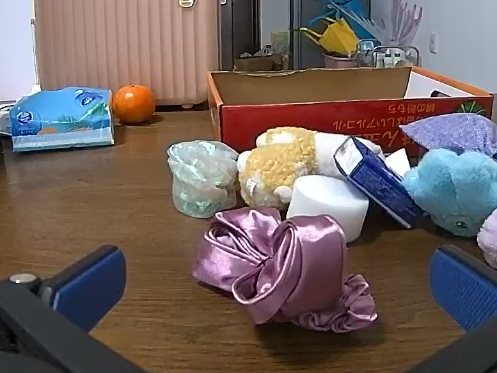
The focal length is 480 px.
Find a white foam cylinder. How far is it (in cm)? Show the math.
Position in the image: (316, 194)
Opposite edges: (293, 190), (364, 219)
Span in pixels = √((364 − 293)² + (219 − 190)²) = 77 px
Physical span ≈ 5.8 cm
Depth = focal length × physical span ÷ span in pixels = 480 × 5.8 ÷ 77 = 36.2 cm
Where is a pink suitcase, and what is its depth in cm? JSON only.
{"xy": [121, 20], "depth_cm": 70.3}
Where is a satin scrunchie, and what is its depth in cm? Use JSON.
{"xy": [281, 269], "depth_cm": 21.7}
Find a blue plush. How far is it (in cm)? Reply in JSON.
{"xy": [458, 190], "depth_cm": 32.7}
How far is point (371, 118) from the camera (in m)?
0.509
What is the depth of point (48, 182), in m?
0.464
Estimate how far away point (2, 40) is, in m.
2.705
